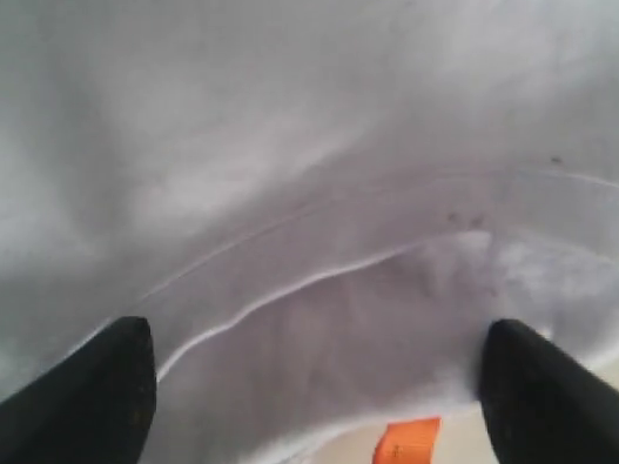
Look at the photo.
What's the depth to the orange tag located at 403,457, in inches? ~5.4 in.
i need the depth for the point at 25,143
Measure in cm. ~14.6 cm.
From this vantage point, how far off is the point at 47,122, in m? ~0.145 m.
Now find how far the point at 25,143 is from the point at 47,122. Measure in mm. ~8 mm.
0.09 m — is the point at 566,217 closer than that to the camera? No.
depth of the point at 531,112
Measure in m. ~0.135 m.
